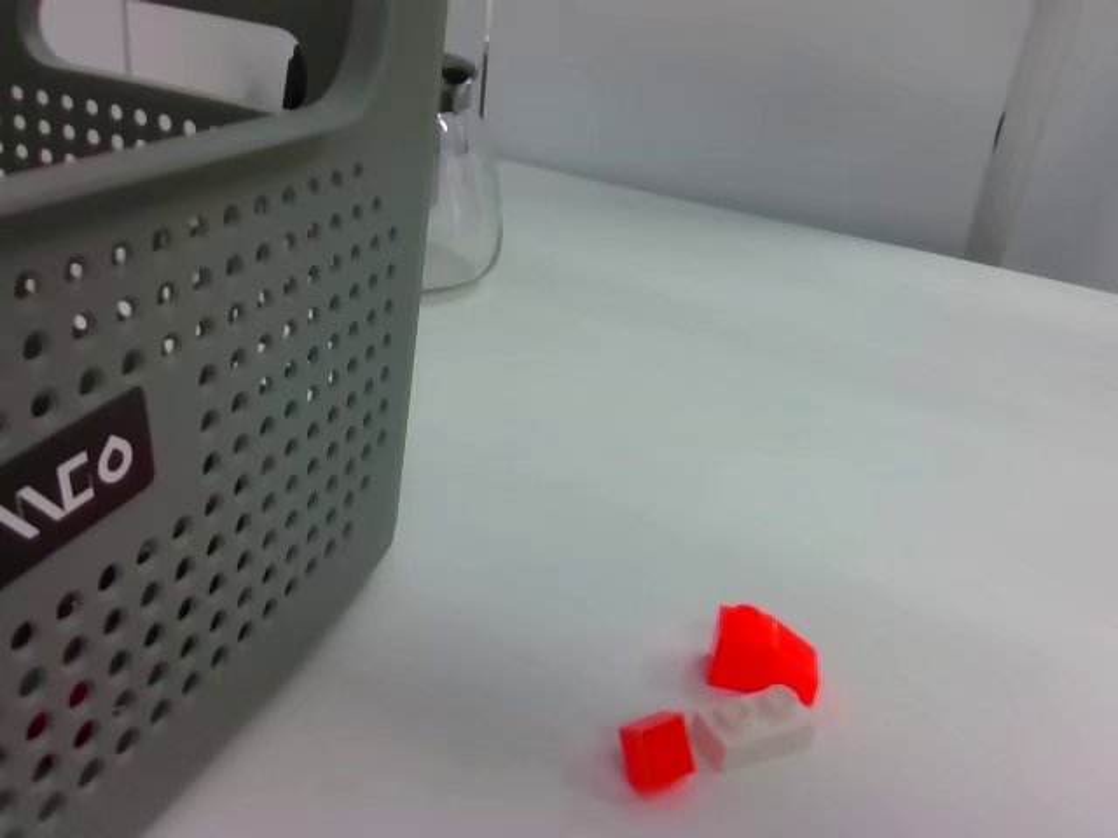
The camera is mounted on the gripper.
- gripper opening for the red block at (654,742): 1.8cm
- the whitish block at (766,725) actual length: 3.4cm
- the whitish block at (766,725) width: 1.7cm
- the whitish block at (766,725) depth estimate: 29.4cm
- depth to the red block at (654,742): 27.9cm
